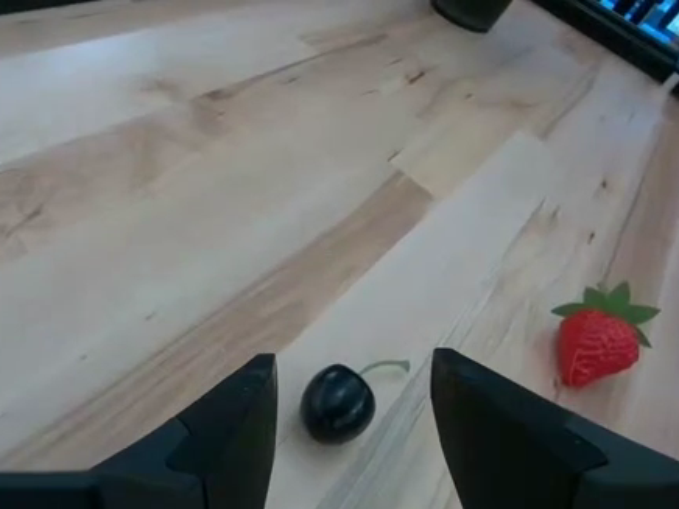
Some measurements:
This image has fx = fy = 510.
Query: gripper aperture needed for the black round berry in m?
Result: 0.025 m.
Query: If I'm looking through this camera, how far away is the red strawberry in m?
Result: 0.222 m.
Query: Depth estimate for the black round berry, please. Give it in m.
Result: 0.166 m.
